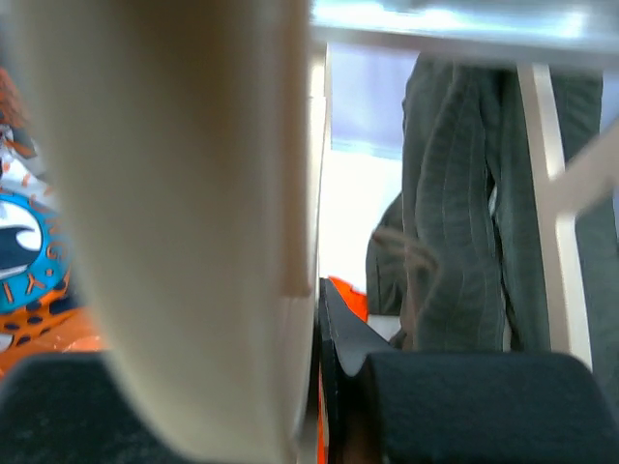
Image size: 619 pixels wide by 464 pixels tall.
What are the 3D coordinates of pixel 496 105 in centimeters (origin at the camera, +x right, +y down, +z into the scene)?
(11.4, -8.1, 23.3)

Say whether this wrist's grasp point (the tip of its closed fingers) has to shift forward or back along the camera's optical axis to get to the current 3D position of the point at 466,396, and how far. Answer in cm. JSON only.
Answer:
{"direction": "back", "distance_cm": 11.8}

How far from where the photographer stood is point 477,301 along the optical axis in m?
0.204

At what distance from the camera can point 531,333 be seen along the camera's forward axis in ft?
0.643

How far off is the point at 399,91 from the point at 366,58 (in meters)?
0.070

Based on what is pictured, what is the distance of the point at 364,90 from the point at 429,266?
15.72 inches

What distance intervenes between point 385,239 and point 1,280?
0.336m

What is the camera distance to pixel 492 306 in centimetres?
20.7

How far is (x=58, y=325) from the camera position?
0.369 metres

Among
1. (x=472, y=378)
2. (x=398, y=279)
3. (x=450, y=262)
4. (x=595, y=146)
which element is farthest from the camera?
(x=398, y=279)

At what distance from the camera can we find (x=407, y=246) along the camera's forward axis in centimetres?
22.8

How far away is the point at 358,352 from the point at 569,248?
0.112 meters

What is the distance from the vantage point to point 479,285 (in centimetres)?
20.6

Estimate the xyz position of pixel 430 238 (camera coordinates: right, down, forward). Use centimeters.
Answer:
(6.6, 0.1, 21.1)

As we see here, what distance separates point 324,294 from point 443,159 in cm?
13.4

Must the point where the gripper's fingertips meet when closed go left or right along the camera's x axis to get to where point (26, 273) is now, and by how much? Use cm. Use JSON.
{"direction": "left", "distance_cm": 26.1}

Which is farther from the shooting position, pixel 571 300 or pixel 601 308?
pixel 601 308

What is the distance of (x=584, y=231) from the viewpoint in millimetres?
197

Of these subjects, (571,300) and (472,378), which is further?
(571,300)

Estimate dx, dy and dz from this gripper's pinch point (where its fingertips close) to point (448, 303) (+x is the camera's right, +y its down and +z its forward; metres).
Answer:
(0.072, 0.016, 0.049)

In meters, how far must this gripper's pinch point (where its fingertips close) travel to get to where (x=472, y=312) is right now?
0.104

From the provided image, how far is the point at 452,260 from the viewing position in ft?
0.668

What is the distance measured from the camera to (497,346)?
202 mm

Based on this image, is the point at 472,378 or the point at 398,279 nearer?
the point at 472,378

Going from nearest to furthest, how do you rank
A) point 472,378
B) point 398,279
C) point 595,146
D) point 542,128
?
point 472,378
point 595,146
point 542,128
point 398,279

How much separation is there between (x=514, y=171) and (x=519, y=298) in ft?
0.241

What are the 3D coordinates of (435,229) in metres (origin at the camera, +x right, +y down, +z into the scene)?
(0.069, -0.004, 0.215)
